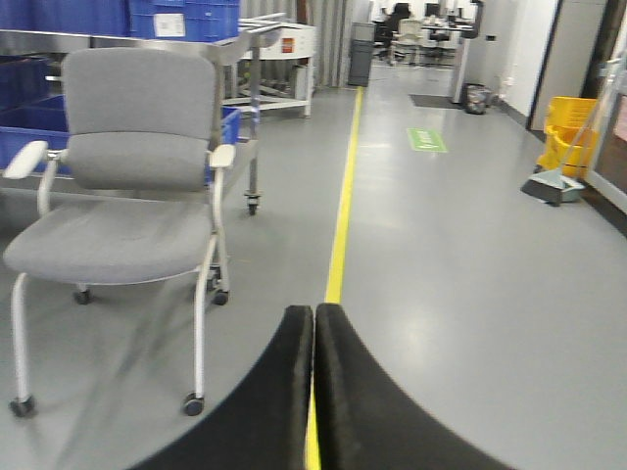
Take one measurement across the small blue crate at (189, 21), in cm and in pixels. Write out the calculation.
Actual span ~ 41.4 cm
Opposite edges: (130, 21), (238, 21)
Span in pixels = 238 - 130 = 108 px
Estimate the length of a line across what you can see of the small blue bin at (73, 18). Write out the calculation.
Actual span ~ 33.0 cm
Opposite edges: (33, 18), (127, 18)
Span in pixels = 127 - 33 = 94 px
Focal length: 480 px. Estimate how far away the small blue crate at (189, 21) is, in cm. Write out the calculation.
Distance = focal length * actual span / span in pixels = 480 * 41.4 / 108 = 184.0 cm
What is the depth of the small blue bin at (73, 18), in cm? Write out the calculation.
Distance = focal length * actual span / span in pixels = 480 * 33.0 / 94 = 168.5 cm
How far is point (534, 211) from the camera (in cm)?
285.9
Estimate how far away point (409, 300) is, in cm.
189.8
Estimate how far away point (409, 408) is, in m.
0.074
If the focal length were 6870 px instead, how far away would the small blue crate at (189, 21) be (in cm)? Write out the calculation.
Distance = focal length * actual span / span in pixels = 6870 * 41.4 / 108 = 2633.5 cm
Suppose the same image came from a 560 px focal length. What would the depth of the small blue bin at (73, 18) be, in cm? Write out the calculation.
Distance = focal length * actual span / span in pixels = 560 * 33.0 / 94 = 196.6 cm
